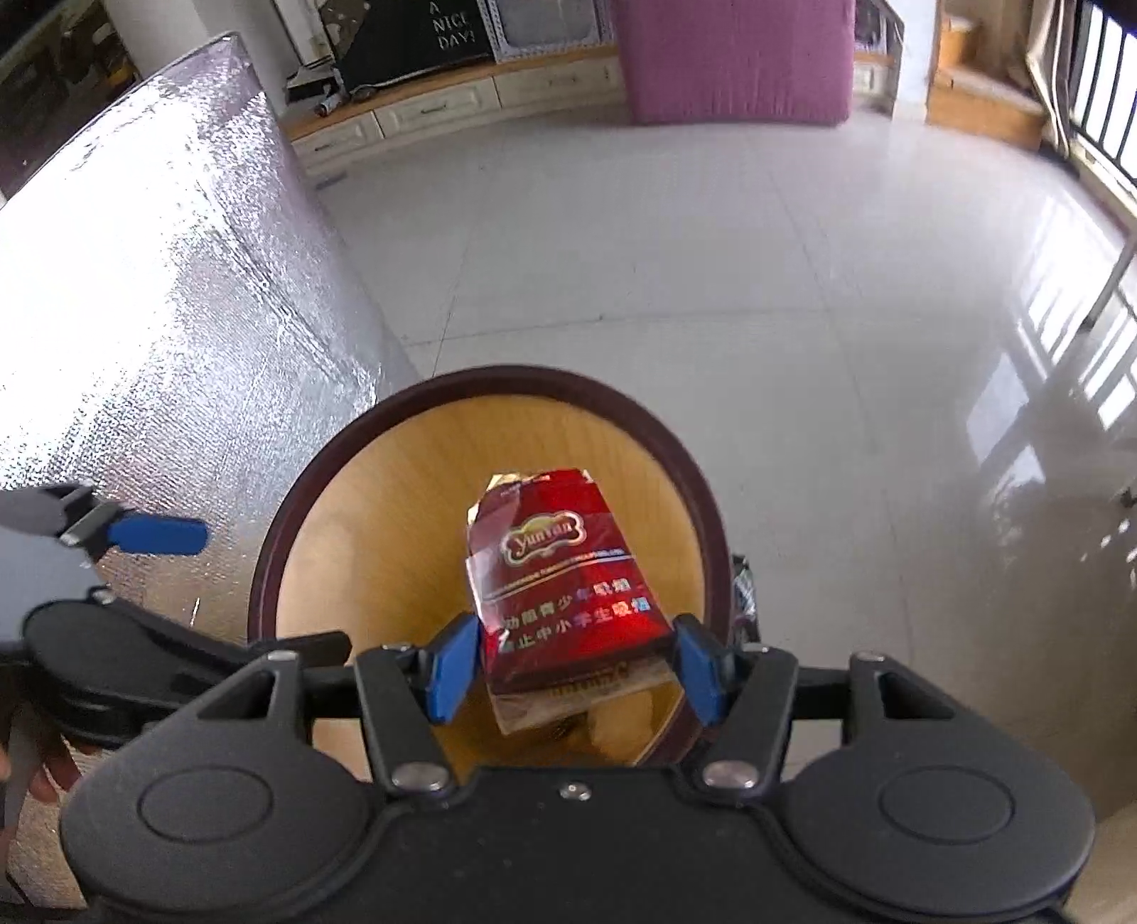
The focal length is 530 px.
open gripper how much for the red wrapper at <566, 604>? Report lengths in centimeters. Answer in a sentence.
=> To grasp the red wrapper at <566, 604>, the gripper must open about 4.5 cm.
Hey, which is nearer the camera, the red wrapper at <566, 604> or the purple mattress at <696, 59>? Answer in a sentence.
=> When the red wrapper at <566, 604> and the purple mattress at <696, 59> are compared by distance to the camera, the closer is the red wrapper.
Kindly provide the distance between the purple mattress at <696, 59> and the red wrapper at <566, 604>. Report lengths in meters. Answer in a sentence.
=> The distance separating the purple mattress at <696, 59> and the red wrapper at <566, 604> is roughly 1.711 m.
